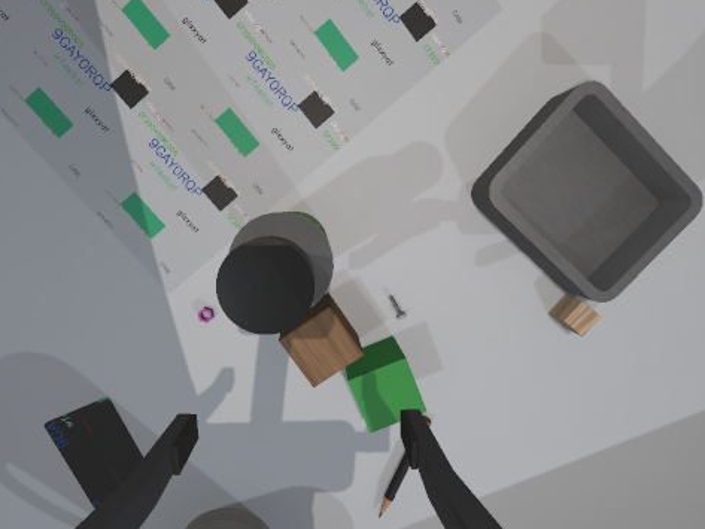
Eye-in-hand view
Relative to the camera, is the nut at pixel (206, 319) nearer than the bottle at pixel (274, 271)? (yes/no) No.
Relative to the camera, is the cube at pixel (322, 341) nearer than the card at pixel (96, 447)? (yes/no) Yes.
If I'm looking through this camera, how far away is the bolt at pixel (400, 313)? Maybe 256 mm.
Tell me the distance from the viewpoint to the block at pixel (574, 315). The block at pixel (574, 315) sits about 254 mm away.
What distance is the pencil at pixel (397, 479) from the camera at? About 274 mm from the camera.
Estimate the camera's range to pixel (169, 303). I'd say 244 mm.
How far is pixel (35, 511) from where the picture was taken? That's 258 mm.
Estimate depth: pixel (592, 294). Around 245 mm.
